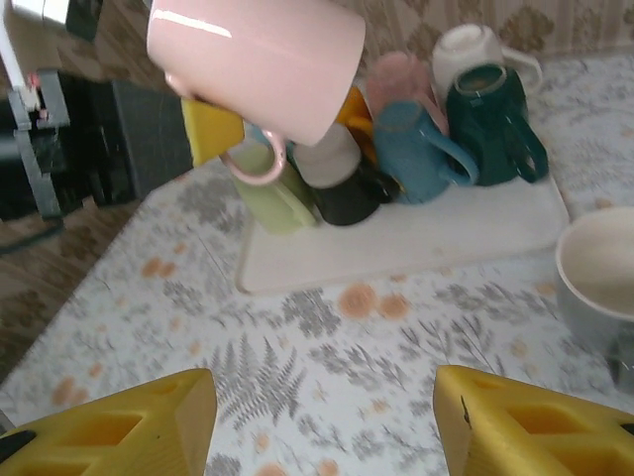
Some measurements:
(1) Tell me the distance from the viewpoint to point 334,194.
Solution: 44.5 cm
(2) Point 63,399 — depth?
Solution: 51.8 cm
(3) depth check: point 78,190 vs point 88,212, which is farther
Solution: point 88,212
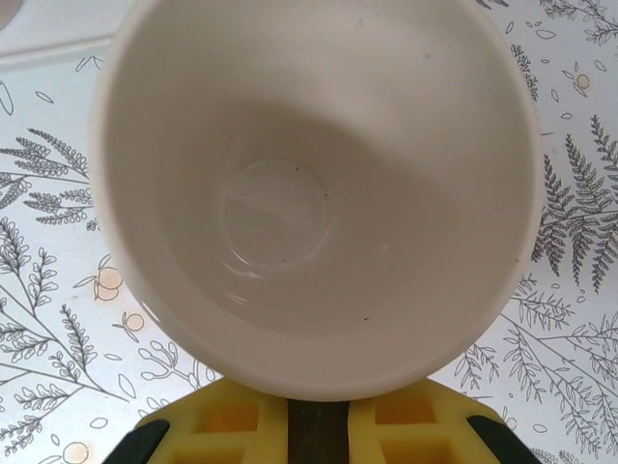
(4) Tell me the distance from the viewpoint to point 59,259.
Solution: 14.7 cm
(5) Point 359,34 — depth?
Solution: 8.6 cm
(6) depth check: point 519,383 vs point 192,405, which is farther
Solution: point 519,383
